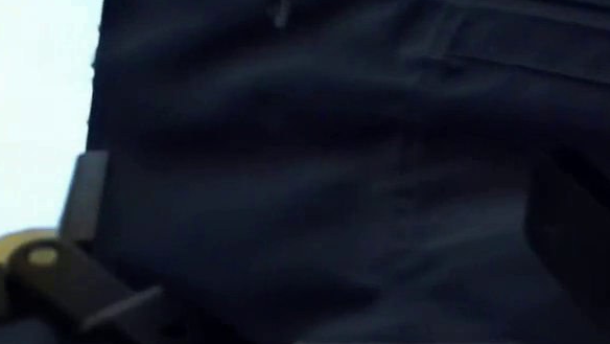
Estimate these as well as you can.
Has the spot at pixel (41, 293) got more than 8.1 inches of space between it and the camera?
nope
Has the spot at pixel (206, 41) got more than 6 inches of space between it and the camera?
yep
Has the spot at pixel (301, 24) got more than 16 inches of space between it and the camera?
nope
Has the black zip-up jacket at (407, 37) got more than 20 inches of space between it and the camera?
nope
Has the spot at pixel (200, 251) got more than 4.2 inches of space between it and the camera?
yep
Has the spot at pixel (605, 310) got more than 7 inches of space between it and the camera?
nope
